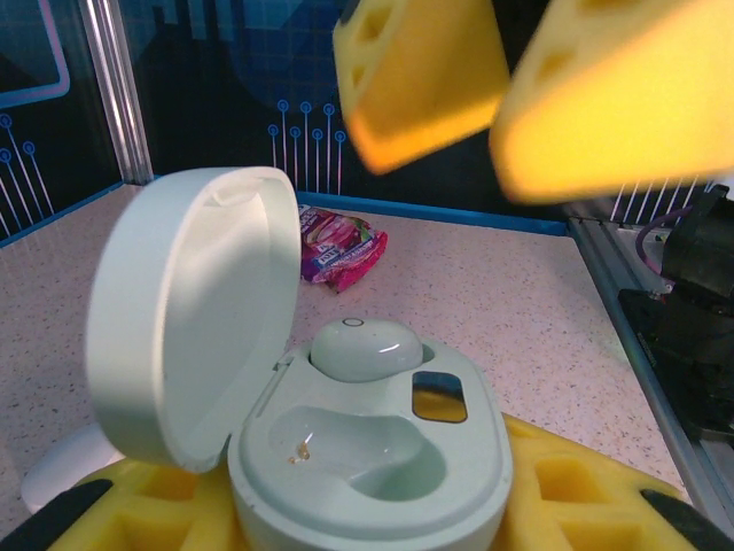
A ruler laid along the white earbud at column 352, row 349 would read about 2.1 centimetres.
From the look of it, the charging case at column 340, row 465 is 6.0 centimetres from the camera.
The direct distance between the lid at column 192, row 307 and the white earbud at column 352, row 349 works out to 2.8 centimetres.
